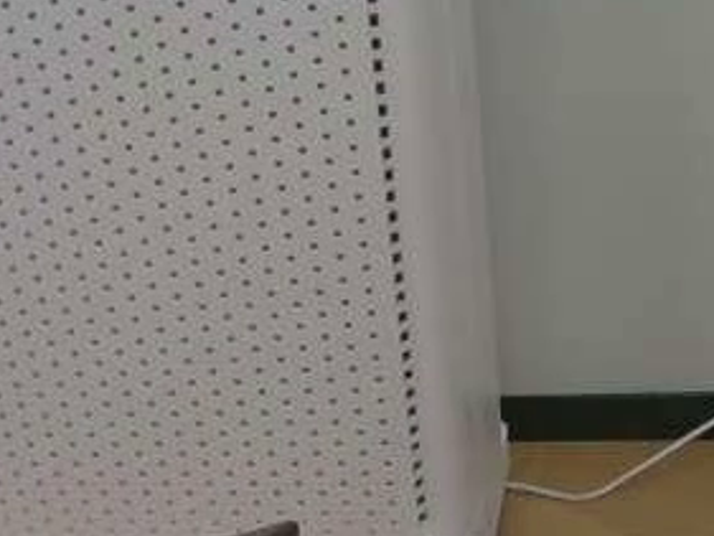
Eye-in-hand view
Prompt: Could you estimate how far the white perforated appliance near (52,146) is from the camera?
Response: The camera is 69.8 cm from the white perforated appliance near (52,146).

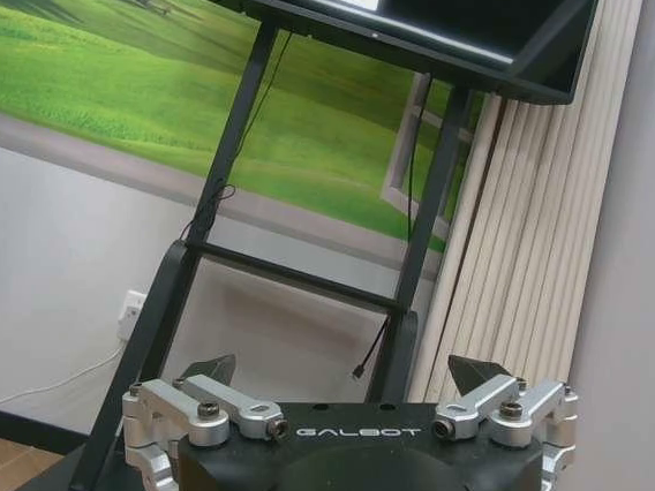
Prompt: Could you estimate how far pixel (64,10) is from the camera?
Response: The camera is 121.4 cm from pixel (64,10).

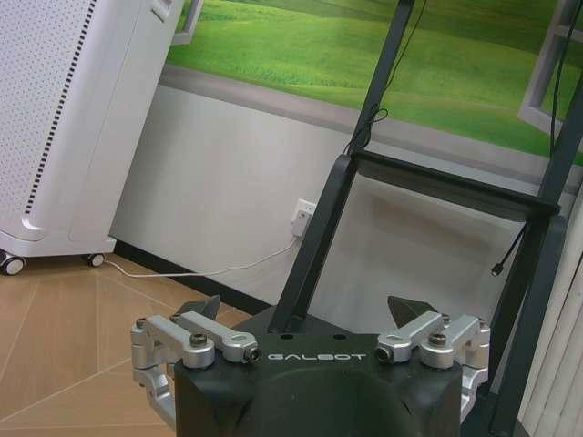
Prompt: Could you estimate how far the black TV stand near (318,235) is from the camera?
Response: The camera is 92.9 cm from the black TV stand near (318,235).

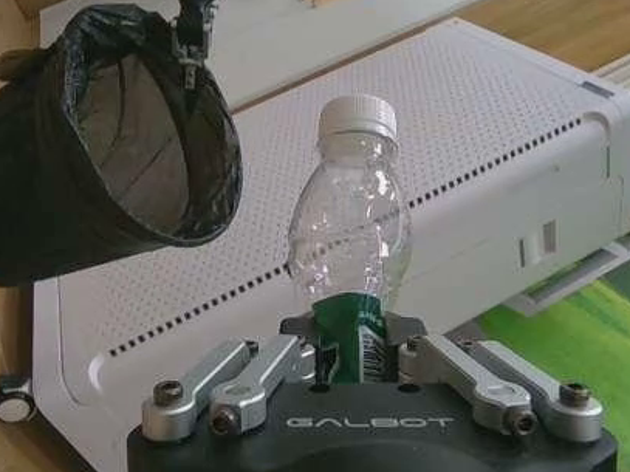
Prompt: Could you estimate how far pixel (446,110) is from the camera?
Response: The camera is 105.4 cm from pixel (446,110).

